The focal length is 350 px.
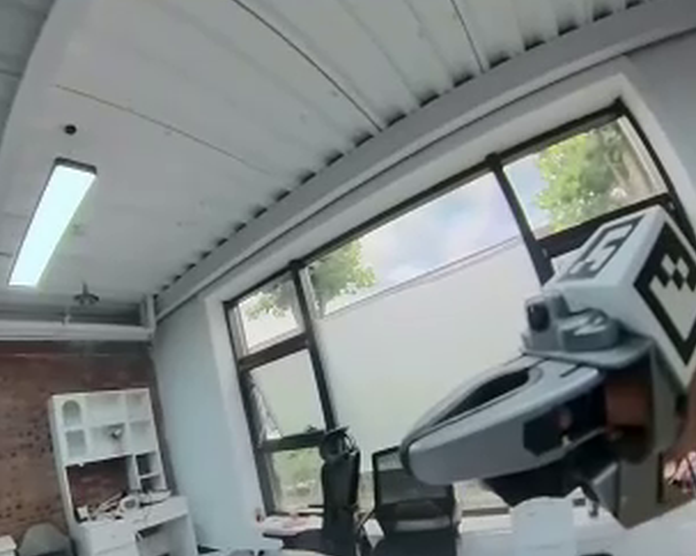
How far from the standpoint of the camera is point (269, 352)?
3.10 meters

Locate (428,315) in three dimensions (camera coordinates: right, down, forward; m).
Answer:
(0.576, 0.256, 2.546)

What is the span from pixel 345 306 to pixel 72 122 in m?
2.23

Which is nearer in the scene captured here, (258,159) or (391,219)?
(258,159)

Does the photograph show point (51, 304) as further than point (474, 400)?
Yes

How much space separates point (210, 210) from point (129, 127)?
3.217 ft

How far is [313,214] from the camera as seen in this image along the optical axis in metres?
2.72

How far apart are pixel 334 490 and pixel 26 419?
2839 millimetres

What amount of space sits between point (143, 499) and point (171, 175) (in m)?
2.68

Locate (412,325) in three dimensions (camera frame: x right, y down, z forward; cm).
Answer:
(47.2, 33.0, 258.4)

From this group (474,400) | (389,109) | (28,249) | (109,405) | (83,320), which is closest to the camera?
(474,400)

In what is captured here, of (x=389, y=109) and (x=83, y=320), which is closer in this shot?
(x=389, y=109)

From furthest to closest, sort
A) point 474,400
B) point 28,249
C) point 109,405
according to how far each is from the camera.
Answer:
1. point 109,405
2. point 28,249
3. point 474,400

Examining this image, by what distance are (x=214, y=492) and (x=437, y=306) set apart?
2.65 meters

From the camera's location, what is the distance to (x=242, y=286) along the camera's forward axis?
10.591 feet

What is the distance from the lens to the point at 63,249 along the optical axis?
7.044 feet

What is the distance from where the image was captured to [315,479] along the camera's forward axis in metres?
2.70

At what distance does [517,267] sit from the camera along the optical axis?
2.32 meters

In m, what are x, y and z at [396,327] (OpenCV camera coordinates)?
(0.364, 0.358, 2.639)

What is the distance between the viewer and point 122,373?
312.6 cm

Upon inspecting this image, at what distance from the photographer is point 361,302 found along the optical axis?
280.2 centimetres

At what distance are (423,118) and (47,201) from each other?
7.189ft

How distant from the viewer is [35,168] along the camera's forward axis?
148.6cm
